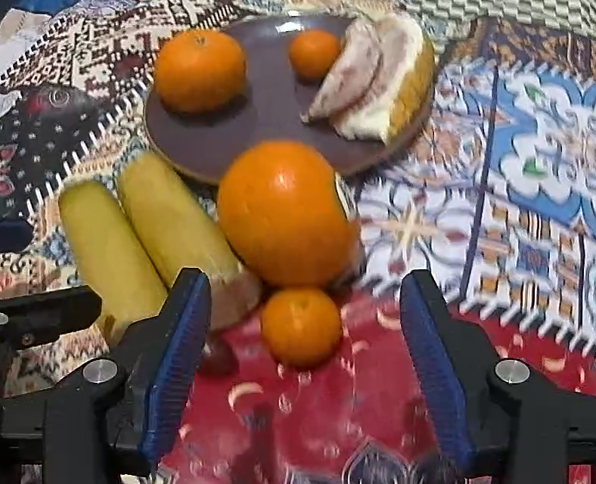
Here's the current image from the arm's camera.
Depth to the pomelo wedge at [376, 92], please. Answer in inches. 10.7
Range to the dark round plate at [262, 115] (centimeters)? 30.7
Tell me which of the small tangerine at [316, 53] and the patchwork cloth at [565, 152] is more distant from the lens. small tangerine
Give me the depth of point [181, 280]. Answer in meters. 0.112
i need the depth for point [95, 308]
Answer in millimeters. 173
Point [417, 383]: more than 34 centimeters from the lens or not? No.
